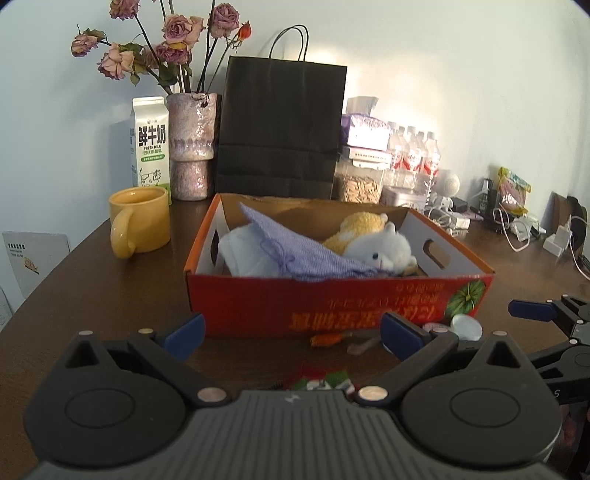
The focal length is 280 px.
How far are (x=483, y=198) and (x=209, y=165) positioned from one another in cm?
81.8

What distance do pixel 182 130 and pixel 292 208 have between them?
0.297 m

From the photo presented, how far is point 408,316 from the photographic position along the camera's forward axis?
258mm

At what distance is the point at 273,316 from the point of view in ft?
0.758

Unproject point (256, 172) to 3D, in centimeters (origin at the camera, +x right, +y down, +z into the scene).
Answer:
(-7.8, -15.8, 57.2)

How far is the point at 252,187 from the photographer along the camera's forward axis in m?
0.585

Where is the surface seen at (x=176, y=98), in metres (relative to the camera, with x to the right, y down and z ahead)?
(-0.239, -0.302, 0.469)

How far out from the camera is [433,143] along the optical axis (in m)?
0.652

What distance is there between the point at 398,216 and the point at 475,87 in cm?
59.3

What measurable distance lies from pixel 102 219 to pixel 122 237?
0.532 m

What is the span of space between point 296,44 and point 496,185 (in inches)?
30.33

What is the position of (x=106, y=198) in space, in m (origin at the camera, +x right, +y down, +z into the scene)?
(-0.540, -0.139, 0.658)

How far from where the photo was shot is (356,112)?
57.1 centimetres

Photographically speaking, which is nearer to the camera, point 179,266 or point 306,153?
point 179,266

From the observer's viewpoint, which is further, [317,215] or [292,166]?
[292,166]

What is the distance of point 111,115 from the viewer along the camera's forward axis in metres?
0.560

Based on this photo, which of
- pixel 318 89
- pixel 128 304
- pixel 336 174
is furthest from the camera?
pixel 336 174

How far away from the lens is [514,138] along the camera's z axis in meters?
0.682

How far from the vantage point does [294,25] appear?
0.499 meters

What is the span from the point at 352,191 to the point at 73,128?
2.612 ft

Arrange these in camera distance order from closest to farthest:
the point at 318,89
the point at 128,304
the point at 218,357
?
the point at 218,357 → the point at 128,304 → the point at 318,89

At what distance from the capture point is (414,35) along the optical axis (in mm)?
533

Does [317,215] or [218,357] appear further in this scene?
[317,215]
